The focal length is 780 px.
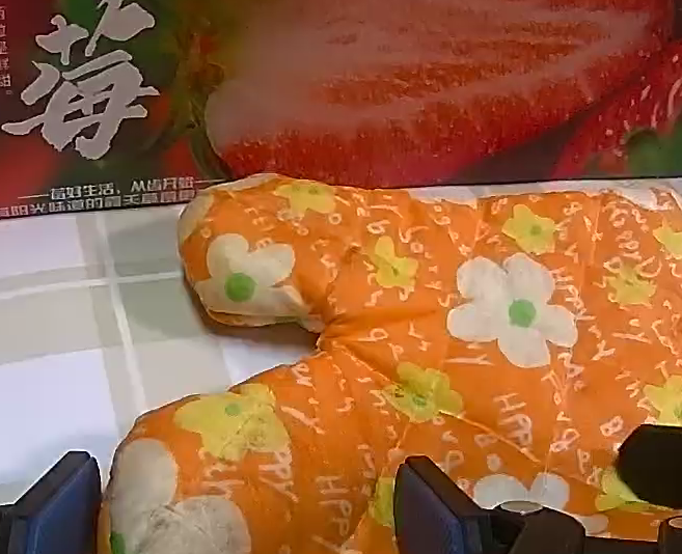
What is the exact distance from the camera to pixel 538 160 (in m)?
0.27

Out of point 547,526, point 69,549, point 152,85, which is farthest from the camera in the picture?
point 152,85

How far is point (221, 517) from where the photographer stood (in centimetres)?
13.7

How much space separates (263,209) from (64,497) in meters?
0.10

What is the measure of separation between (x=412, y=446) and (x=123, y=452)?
0.06 meters

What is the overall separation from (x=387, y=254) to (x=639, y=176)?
5.65 inches

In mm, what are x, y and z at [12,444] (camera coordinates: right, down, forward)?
(-75, 39, 166)

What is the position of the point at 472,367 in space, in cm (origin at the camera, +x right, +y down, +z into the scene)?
(3.3, 2.2, 19.0)

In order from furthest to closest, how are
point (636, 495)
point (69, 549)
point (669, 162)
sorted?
1. point (669, 162)
2. point (636, 495)
3. point (69, 549)

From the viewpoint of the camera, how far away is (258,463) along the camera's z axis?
0.15 metres

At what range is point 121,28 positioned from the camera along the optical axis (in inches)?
7.25

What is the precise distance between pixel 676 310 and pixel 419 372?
0.290 ft

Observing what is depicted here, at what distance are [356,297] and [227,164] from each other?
0.07m

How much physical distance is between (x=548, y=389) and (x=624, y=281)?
5.1 cm

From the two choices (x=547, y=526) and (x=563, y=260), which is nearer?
(x=547, y=526)

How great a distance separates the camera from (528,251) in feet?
0.73

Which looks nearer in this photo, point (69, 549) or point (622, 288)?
point (69, 549)

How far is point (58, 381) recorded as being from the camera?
181 millimetres

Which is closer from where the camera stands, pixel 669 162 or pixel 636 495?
pixel 636 495

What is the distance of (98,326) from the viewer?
0.20 m

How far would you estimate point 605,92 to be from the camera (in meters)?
0.25

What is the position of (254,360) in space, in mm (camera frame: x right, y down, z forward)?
(-22, 21, 198)

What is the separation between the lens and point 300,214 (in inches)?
8.03
